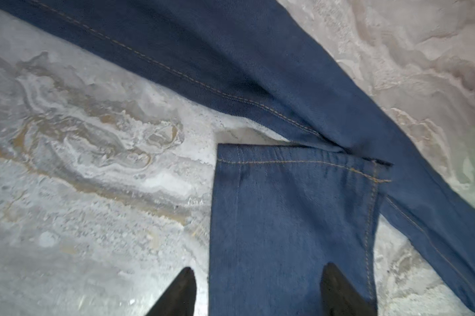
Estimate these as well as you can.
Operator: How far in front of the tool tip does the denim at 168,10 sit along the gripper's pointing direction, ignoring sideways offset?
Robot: around 12.9 cm
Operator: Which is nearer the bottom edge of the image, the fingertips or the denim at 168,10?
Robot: the fingertips
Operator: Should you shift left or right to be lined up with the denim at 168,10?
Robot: left
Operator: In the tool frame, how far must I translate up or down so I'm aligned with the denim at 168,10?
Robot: 9.9 cm up
